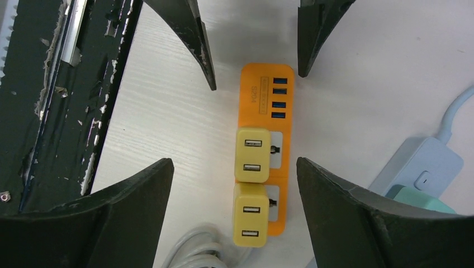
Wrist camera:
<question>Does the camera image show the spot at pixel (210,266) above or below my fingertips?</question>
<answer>The spot at pixel (210,266) appears below the fingertips in the camera image.</answer>
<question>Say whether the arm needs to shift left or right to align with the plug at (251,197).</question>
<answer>That's right.</answer>
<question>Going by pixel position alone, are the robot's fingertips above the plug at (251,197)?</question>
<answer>Yes.</answer>
